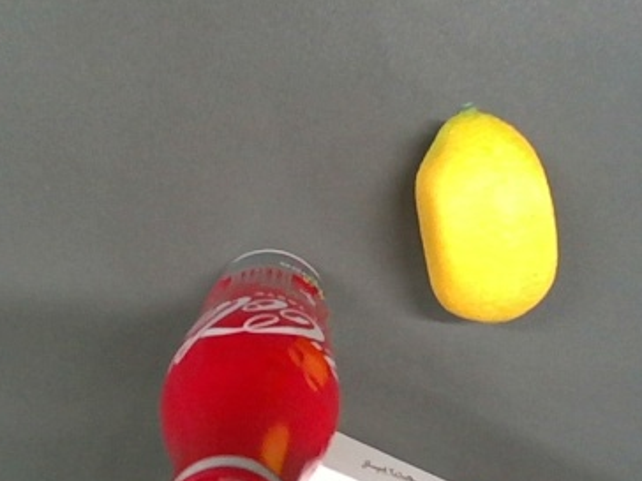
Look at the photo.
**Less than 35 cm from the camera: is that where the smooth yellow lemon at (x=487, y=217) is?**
Yes.

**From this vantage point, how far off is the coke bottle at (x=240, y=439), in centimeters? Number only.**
15

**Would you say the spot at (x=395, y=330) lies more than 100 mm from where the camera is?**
Yes.

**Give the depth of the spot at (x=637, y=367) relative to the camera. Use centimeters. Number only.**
31

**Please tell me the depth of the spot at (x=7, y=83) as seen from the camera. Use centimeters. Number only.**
28

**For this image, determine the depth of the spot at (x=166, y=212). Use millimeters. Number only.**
292

